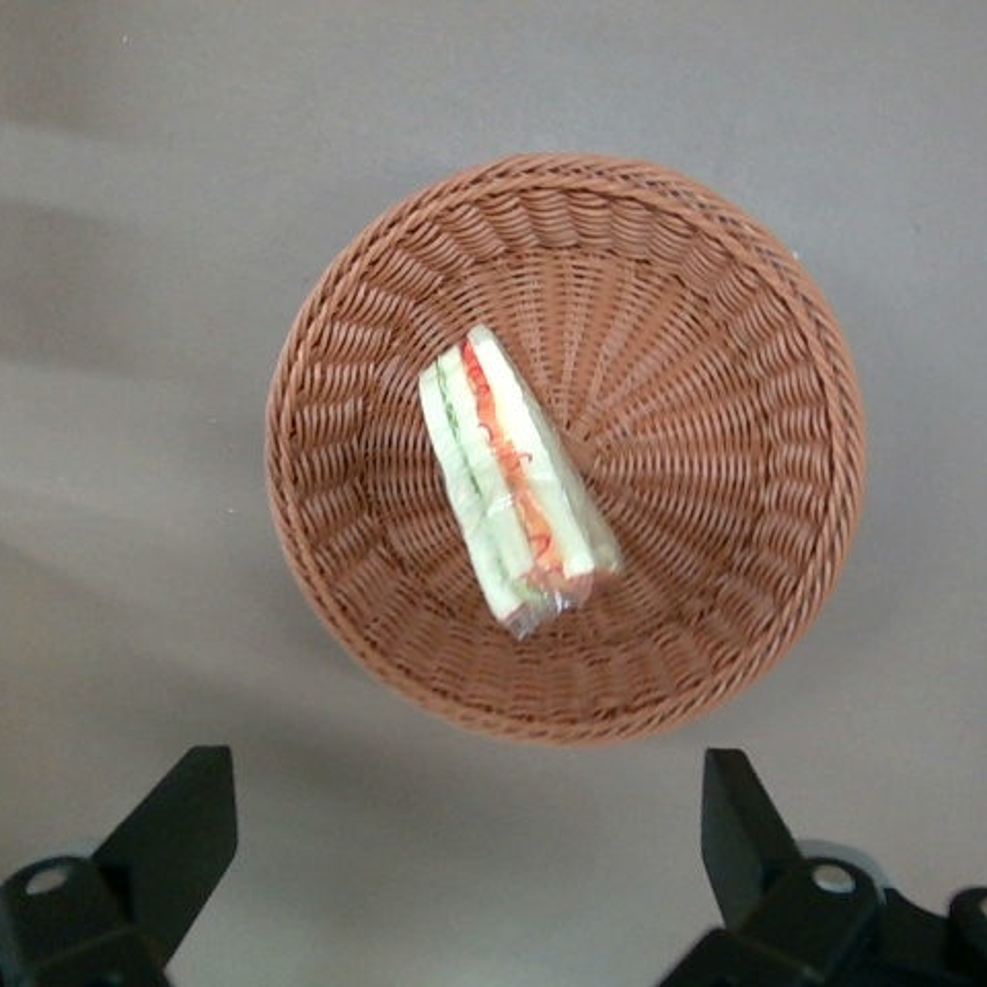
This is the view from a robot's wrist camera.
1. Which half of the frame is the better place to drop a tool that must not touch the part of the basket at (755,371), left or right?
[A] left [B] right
A
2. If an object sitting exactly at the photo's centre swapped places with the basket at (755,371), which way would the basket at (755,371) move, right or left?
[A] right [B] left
B
